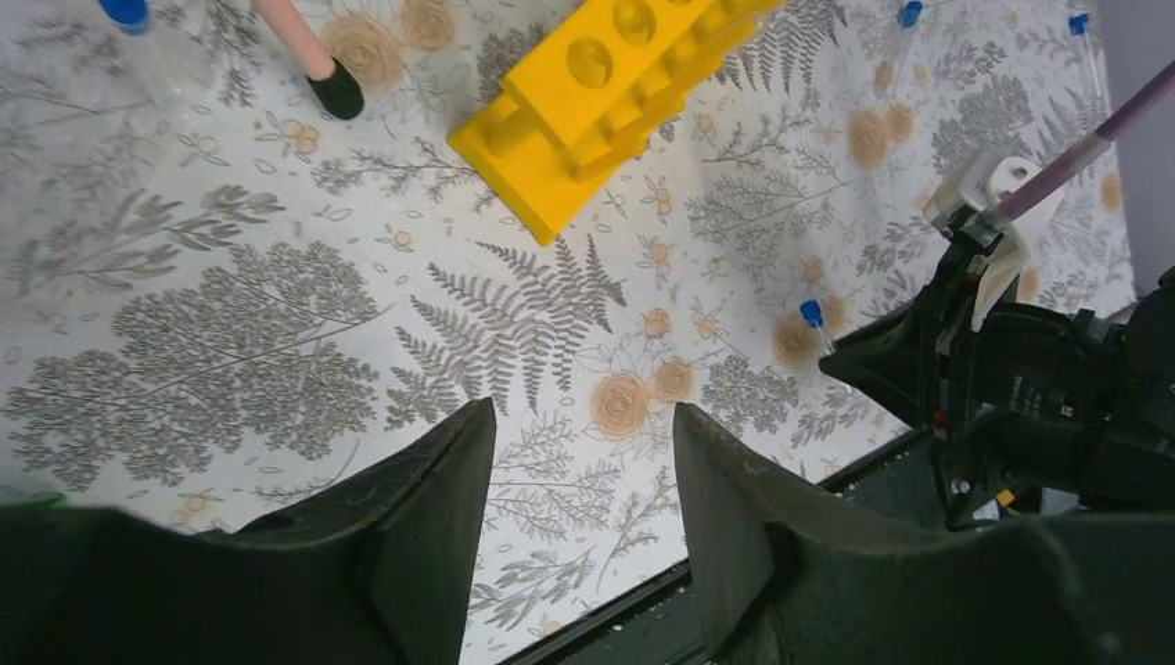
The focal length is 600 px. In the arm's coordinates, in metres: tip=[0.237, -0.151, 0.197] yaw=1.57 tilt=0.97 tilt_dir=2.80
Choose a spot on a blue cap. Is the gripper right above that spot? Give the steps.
Blue cap: pixel (809, 308)
Going straight down, the gripper lands at: (431, 379)
Error right in the image ≈ 0.266 m
Error up in the image ≈ 0.046 m
Image right, in the arm's axes = (cos(yaw), sin(yaw)) = (cos(1.57), sin(1.57)) = (0.001, 1.000)
Image up, in the arm's axes = (-sin(yaw), cos(yaw)) = (-1.000, 0.001)
Move = error right * image right + error up * image up = 0.266 * (0.001, 1.000) + 0.046 * (-1.000, 0.001) = (-0.046, 0.266) m
Goal = tip + move = (0.237, -0.151) + (-0.046, 0.266) = (0.191, 0.115) m
Distance to move = sqrt((-0.046)^2 + 0.266^2) = 0.270 m
Lined up (within 0.02 m)? 0.270 >= 0.02, so no
